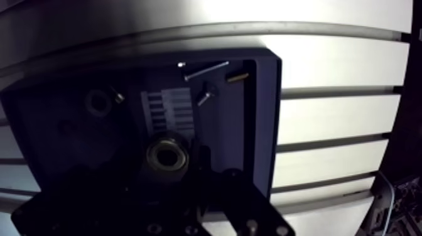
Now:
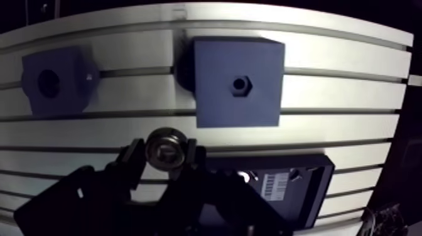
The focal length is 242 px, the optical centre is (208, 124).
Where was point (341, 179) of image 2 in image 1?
[321, 110]
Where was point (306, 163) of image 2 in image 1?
[208, 57]
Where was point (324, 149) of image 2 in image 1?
[262, 39]
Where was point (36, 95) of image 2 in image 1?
out of view
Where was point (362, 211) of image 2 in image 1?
[371, 178]
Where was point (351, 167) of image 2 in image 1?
[338, 85]
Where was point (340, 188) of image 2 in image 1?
[322, 131]
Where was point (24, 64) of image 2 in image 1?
out of view
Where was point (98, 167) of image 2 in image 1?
out of view
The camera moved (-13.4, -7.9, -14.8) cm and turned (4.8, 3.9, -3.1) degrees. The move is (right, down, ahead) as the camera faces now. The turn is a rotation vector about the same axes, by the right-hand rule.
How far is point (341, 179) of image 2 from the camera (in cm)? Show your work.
Match in image 1: (321, 110)
Lens distortion: too large to triangulate
Depth by eye ≈ 33.7 cm
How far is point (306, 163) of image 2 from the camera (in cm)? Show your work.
Match in image 1: (208, 57)
Lens distortion: too large to triangulate
Depth by eye ≈ 29.1 cm
